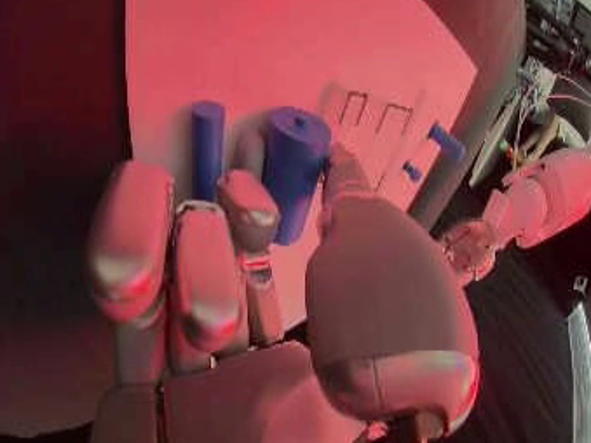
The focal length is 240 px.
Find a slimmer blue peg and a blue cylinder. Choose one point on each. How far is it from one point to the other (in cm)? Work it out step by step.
Slimmer blue peg: at (206, 147), depth ~ 9.4 cm
Blue cylinder: at (290, 168), depth ~ 11.1 cm
Offset across the image ~ 3.6 cm
Depth offset = 11.1 - 9.4 = 1.7 cm
Total distance = sqrt(offset across the image**2 + depth offset**2) = sqrt(3.6**2 + 1.7**2) = 4.0 cm
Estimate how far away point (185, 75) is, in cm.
8.7
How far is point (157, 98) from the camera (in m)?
0.09
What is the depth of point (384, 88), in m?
0.16
